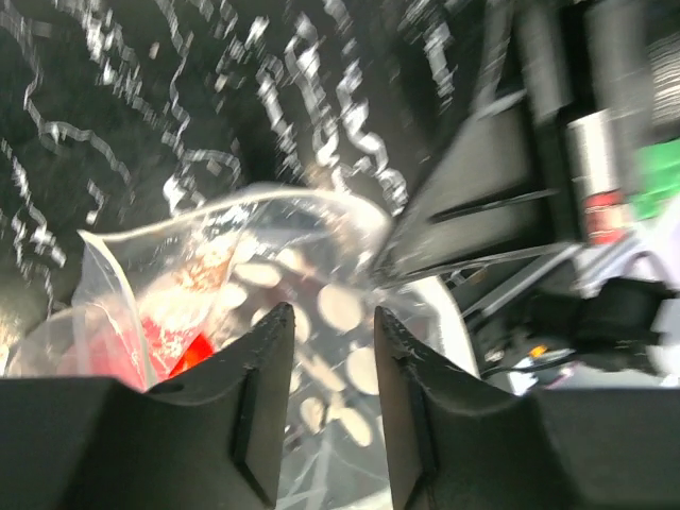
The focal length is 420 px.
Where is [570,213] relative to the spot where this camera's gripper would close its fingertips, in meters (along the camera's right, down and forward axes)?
(0.088, -0.037, 0.006)

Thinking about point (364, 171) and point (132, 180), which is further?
point (364, 171)

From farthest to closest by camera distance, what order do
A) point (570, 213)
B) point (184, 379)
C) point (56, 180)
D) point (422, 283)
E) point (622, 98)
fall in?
point (56, 180) → point (422, 283) → point (570, 213) → point (622, 98) → point (184, 379)

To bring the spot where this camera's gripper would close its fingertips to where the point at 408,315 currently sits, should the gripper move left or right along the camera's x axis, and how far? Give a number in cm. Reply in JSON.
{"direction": "right", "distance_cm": 3.4}

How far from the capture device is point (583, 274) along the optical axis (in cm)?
55.0

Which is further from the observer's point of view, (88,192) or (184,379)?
(88,192)

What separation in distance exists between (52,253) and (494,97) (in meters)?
0.277

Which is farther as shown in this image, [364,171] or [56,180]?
[364,171]

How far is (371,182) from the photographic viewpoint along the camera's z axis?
0.386 metres

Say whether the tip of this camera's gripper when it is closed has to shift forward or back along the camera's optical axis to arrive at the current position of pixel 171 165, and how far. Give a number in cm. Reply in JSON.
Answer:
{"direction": "forward", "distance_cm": 15.2}

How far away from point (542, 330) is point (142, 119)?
0.445m

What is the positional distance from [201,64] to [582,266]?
20.20 inches

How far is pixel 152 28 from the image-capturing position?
0.290 meters

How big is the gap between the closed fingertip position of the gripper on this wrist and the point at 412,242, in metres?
0.050

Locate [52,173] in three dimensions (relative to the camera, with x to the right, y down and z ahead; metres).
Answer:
(-0.188, -0.055, 0.266)

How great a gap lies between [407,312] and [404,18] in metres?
0.326

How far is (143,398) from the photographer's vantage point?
0.039m

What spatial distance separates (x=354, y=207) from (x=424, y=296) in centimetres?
5.1

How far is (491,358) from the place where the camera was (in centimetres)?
46.4

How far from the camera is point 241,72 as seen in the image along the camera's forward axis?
0.322 meters

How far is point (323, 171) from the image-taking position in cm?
36.1

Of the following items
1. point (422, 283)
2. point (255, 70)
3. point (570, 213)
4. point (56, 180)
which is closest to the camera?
point (570, 213)

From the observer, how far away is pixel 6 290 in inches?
10.14

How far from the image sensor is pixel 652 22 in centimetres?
13.9

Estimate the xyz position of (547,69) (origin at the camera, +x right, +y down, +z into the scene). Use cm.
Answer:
(7.0, -6.4, 13.9)

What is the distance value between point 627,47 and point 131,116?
0.286 m

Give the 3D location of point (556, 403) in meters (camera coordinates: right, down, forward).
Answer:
(0.017, 0.012, 0.033)
